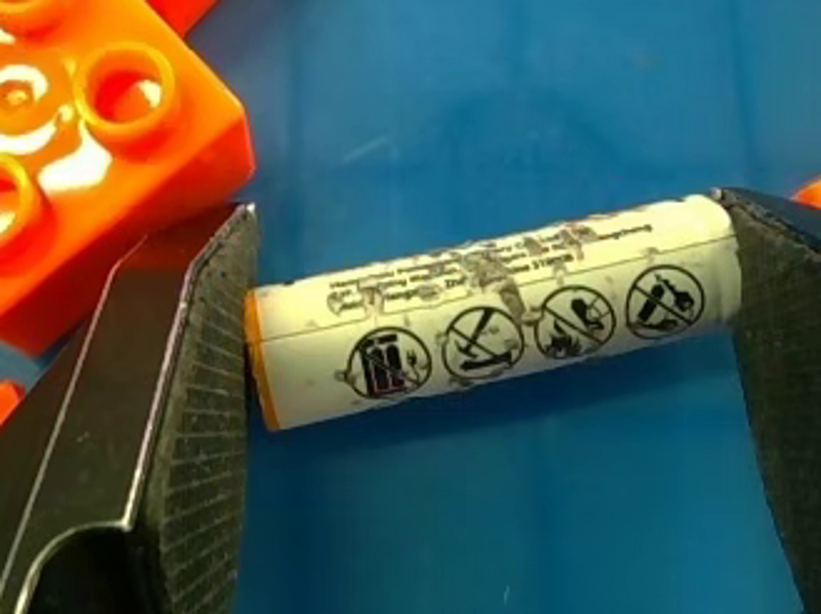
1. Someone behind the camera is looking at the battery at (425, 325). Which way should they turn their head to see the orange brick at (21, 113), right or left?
left
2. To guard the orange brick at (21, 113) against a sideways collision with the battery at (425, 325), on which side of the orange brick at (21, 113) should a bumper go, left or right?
right
